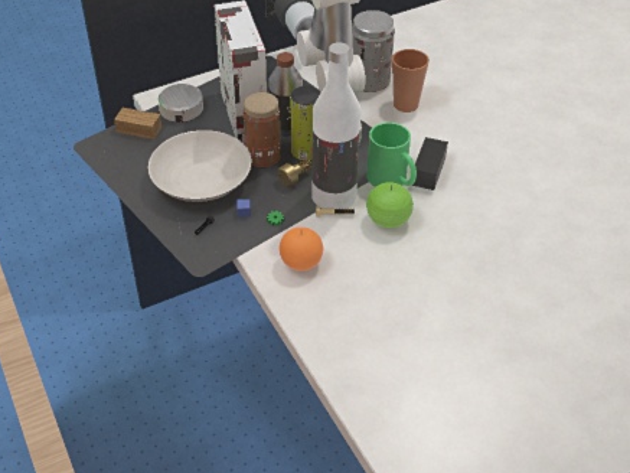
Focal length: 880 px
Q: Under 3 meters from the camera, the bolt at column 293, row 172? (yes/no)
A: Yes
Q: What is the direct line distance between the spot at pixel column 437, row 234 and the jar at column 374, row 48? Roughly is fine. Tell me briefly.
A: Just about 0.4 meters.
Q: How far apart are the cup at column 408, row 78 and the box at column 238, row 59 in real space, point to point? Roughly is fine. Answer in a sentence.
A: I get 0.3 meters.
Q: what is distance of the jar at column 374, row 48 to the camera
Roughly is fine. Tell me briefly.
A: Somewhere near 1.6 meters.
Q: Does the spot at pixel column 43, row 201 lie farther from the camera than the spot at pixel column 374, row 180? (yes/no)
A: Yes
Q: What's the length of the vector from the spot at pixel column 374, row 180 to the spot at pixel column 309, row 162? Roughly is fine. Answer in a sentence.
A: I'd say 0.1 meters.
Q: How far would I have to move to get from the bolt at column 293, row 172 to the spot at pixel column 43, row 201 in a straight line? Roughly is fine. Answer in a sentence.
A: The distance is about 1.6 meters.
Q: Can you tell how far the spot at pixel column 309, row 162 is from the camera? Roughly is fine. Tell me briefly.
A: Depth: 1.5 meters.
